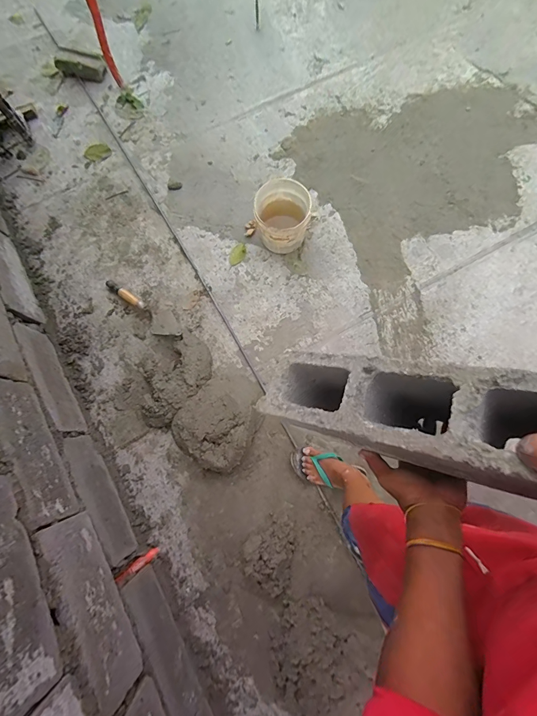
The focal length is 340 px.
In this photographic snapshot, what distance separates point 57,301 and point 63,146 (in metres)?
0.773

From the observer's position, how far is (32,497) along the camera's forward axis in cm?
78.6

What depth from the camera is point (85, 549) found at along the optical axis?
857 mm

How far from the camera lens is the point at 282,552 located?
1.111 metres

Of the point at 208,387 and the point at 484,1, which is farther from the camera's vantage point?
the point at 484,1

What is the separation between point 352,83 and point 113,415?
1.869 meters

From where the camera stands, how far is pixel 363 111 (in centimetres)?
161.2

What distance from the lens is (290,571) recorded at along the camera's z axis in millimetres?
1134

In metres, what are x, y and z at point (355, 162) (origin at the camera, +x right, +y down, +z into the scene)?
(0.386, -0.863, 1.521)

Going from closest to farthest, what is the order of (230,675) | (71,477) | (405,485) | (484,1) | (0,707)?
(405,485) → (0,707) → (71,477) → (230,675) → (484,1)

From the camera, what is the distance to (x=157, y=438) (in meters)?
1.226

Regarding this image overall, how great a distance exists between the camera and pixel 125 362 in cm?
129.1

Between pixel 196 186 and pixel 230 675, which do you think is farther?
pixel 196 186

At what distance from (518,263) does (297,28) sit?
1648mm

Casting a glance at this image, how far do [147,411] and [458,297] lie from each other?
1.243m

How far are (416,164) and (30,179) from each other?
5.600 feet

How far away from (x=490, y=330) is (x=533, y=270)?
1.048ft

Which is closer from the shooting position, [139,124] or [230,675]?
[230,675]

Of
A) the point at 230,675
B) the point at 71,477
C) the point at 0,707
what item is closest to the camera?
the point at 0,707

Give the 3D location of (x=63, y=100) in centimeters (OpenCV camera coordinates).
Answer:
(-97.3, -121.9, 162.8)

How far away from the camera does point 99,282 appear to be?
4.513ft

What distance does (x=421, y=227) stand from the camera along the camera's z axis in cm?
143.0

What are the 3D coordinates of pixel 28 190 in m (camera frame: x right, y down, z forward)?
(-1.053, -0.734, 1.508)
